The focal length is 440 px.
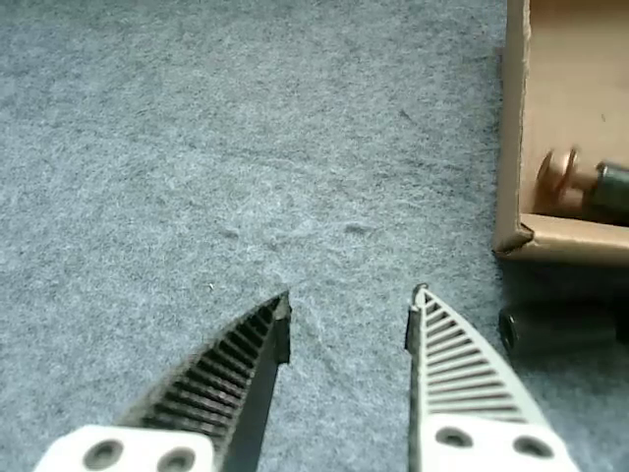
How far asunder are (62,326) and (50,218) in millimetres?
64

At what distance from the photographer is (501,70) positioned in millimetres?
226

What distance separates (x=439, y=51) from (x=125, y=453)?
23.5cm

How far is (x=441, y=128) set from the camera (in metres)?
0.215

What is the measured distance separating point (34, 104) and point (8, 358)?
0.163 m

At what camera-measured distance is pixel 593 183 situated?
163 millimetres

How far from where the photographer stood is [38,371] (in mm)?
195

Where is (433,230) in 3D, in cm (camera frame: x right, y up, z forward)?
(5.2, 0.3, 19.2)

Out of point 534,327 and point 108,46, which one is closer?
point 534,327

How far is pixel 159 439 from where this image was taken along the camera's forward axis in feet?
0.248

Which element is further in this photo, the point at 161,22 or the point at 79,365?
the point at 161,22

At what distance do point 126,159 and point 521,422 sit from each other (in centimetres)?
22.8

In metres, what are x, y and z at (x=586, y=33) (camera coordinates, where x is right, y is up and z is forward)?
(0.137, 0.102, 0.222)

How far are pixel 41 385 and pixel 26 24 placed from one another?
27.3cm

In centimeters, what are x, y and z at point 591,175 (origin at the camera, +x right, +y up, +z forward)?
(10.2, 2.3, 16.4)

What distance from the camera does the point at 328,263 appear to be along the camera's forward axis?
19.3cm

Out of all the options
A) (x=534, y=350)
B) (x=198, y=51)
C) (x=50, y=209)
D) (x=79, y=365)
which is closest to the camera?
(x=534, y=350)

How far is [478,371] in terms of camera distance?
0.093 m

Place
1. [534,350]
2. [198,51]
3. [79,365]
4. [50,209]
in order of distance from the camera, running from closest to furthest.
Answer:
[534,350]
[79,365]
[50,209]
[198,51]

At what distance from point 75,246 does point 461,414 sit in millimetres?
205

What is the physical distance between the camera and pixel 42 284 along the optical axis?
0.708ft

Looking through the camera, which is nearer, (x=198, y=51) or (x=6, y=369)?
(x=6, y=369)

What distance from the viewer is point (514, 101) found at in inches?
6.38
